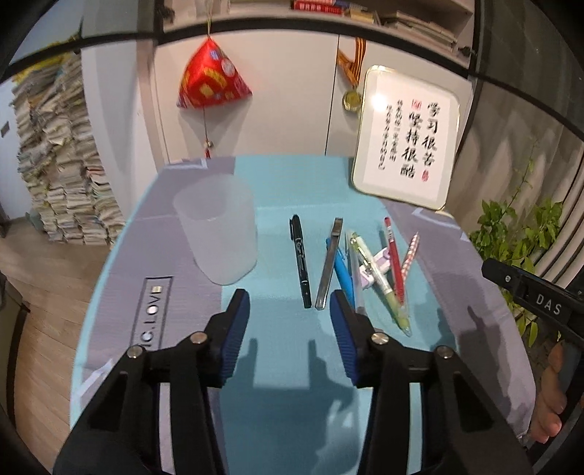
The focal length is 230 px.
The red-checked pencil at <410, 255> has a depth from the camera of 27.1 centimeters.
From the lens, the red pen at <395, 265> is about 23.9 centimeters away.
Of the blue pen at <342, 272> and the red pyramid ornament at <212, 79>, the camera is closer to the blue pen.
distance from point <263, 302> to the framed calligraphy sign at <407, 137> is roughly 35.3 centimeters
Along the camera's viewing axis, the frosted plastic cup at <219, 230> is 18.2 centimeters out.
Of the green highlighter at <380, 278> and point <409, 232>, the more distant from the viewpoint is point <409, 232>.
